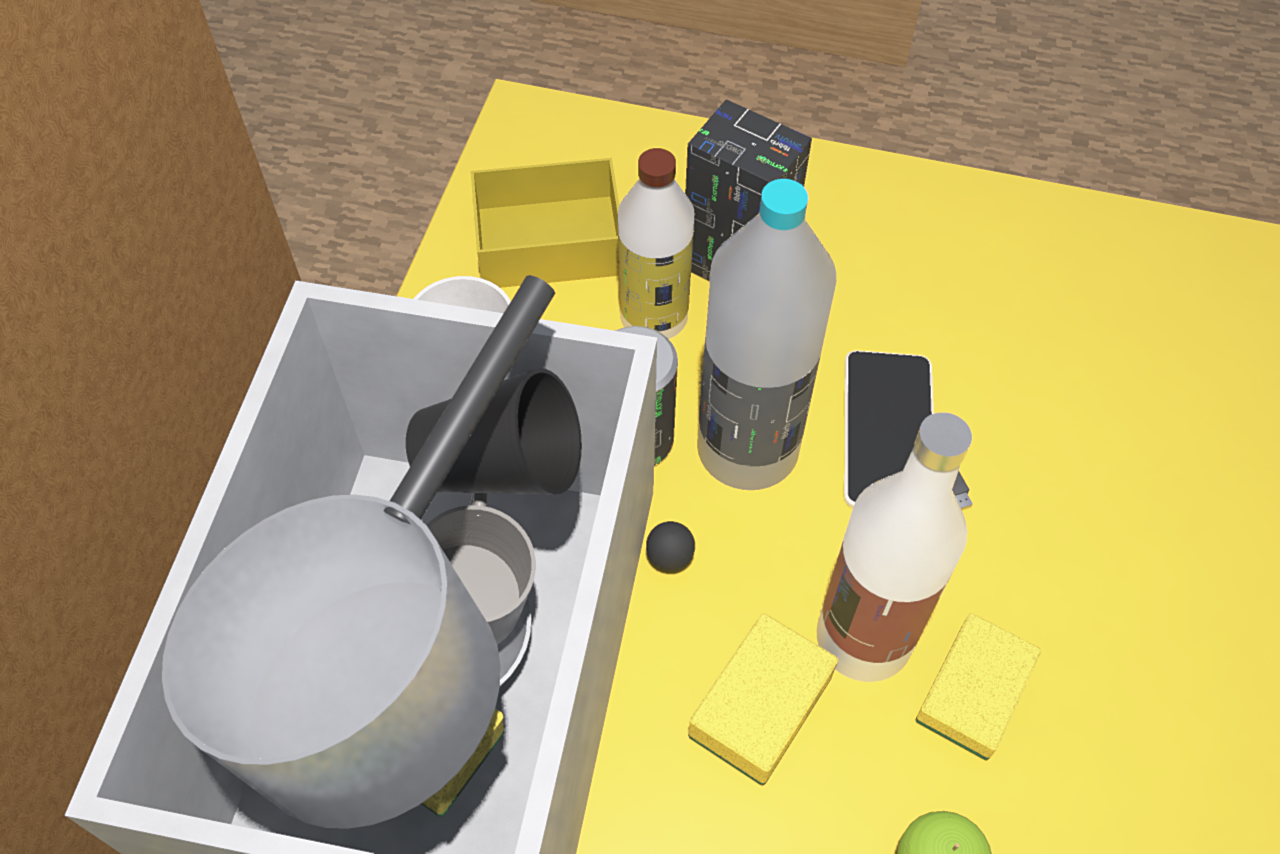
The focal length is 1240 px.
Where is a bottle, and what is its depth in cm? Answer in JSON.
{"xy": [655, 247], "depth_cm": 101.3}
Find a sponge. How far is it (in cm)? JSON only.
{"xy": [978, 686], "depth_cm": 92.3}
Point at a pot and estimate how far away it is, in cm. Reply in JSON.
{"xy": [348, 635], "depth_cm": 79.3}
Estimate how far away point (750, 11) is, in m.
2.63
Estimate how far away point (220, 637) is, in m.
0.75
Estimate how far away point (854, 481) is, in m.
1.04
